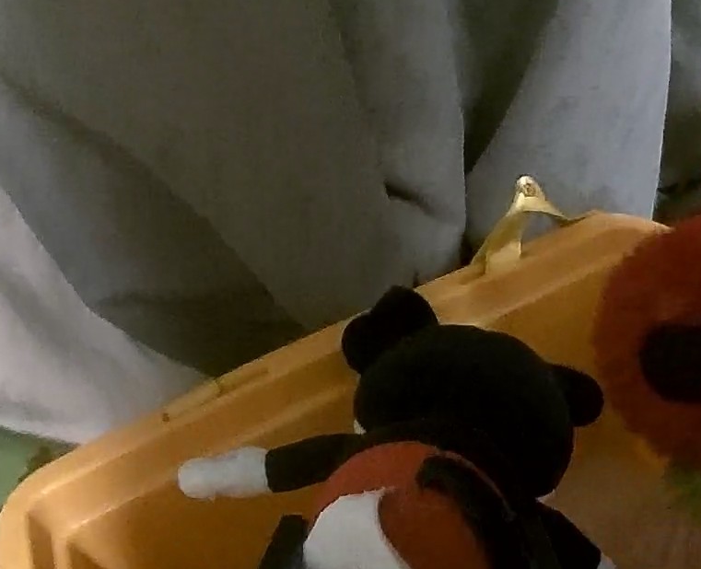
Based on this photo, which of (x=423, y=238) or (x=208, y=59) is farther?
(x=423, y=238)

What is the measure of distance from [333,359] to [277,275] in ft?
0.19

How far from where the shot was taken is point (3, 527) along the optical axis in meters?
0.14

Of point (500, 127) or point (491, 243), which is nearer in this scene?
point (491, 243)

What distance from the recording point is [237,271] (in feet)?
0.84

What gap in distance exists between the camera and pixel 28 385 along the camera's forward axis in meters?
0.20

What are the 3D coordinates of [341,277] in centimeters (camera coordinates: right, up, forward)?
(-0.4, 0.3, 24.6)

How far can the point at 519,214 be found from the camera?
21.4cm

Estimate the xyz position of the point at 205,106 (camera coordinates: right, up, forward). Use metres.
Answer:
(-0.051, 0.063, 0.187)

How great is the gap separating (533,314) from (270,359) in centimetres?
11.0

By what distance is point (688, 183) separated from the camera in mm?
388

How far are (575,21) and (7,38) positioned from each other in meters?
0.22

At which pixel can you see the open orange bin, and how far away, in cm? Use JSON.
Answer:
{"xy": [80, 526], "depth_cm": 15.7}

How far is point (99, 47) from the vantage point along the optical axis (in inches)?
6.63

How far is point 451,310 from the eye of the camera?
0.21m

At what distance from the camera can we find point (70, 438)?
21.5 cm

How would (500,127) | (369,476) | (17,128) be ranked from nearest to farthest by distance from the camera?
(369,476)
(17,128)
(500,127)

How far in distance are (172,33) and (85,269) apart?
0.435ft
